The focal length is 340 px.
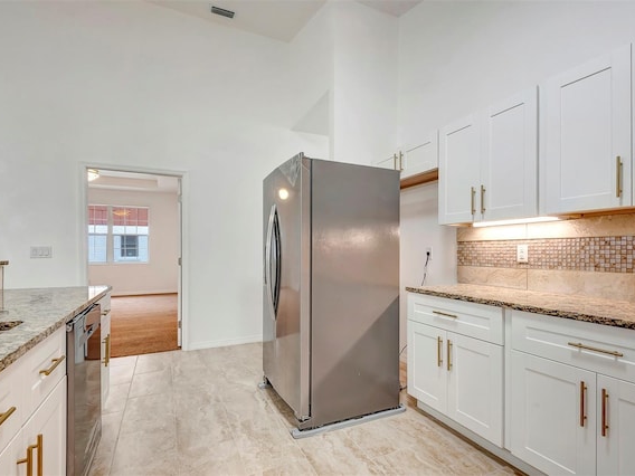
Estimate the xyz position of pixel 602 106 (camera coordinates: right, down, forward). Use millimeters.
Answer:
(1379, -636, 1601)

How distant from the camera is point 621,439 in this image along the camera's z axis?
1320mm

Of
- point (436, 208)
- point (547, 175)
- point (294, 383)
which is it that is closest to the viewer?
point (547, 175)

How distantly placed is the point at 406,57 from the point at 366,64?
1.44 feet

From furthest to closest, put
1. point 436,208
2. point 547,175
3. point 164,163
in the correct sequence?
1. point 164,163
2. point 436,208
3. point 547,175

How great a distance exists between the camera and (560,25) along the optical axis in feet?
7.03

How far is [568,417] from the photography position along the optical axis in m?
1.49

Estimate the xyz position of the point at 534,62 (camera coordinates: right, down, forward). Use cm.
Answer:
(150, -122, 230)

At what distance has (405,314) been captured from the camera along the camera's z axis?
11.1ft

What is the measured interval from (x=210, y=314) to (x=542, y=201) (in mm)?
3509

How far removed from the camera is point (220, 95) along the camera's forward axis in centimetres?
413

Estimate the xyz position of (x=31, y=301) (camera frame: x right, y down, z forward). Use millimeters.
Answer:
(-1438, 318, 1735)

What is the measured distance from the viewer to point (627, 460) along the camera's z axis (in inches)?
51.2

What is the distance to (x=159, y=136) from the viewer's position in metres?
3.85

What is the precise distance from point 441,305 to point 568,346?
749 millimetres

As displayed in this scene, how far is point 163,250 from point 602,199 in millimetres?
8948

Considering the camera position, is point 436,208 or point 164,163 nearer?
point 436,208

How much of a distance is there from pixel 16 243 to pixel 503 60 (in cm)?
459

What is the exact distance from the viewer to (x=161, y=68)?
12.7 ft

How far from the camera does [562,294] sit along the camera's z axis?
6.71ft

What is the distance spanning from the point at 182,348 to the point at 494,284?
10.9 feet

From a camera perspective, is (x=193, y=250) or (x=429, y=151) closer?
(x=429, y=151)

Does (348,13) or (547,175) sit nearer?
(547,175)
